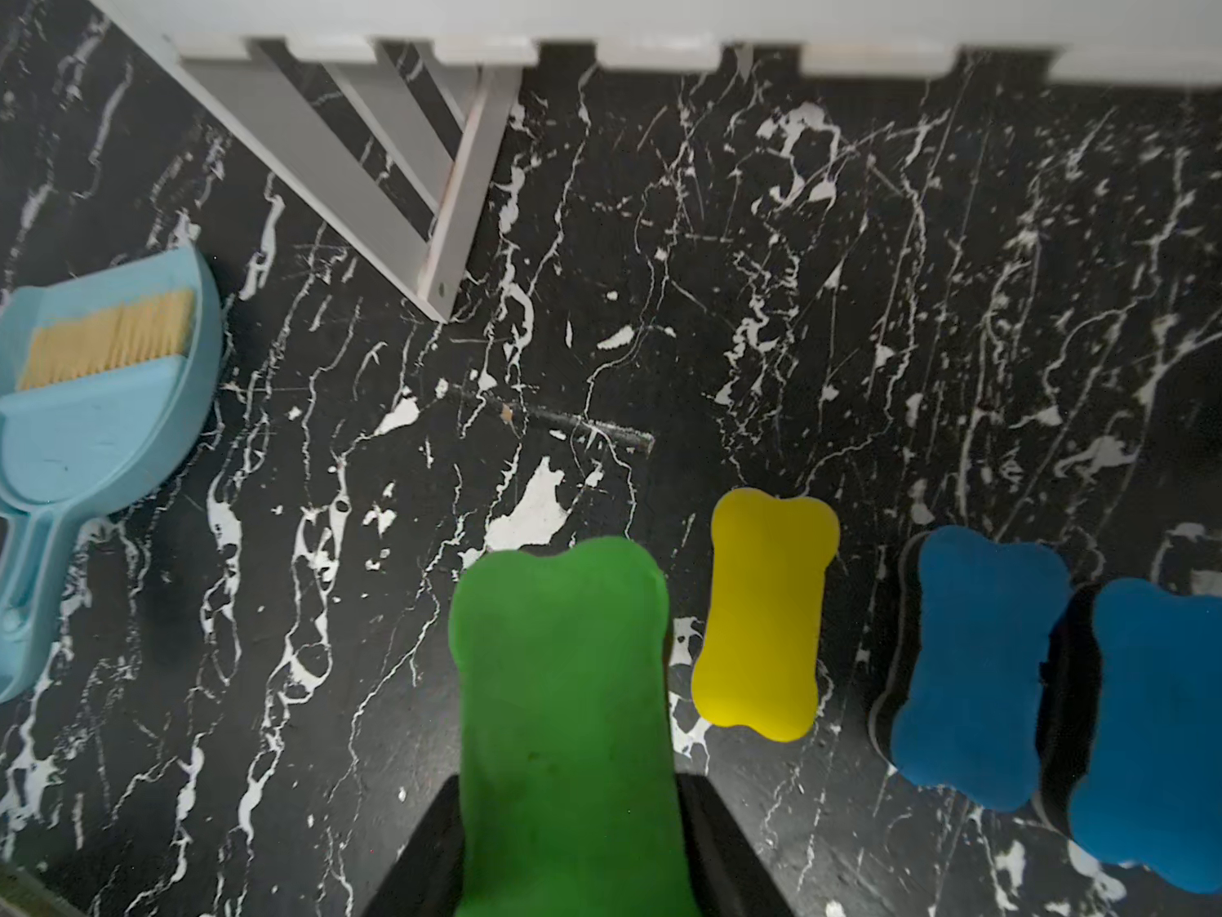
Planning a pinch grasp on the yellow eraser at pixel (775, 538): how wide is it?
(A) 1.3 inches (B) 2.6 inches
(A)
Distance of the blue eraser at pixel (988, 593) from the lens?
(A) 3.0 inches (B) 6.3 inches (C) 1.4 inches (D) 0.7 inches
(B)
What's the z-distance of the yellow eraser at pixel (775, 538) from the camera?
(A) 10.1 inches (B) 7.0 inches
(B)
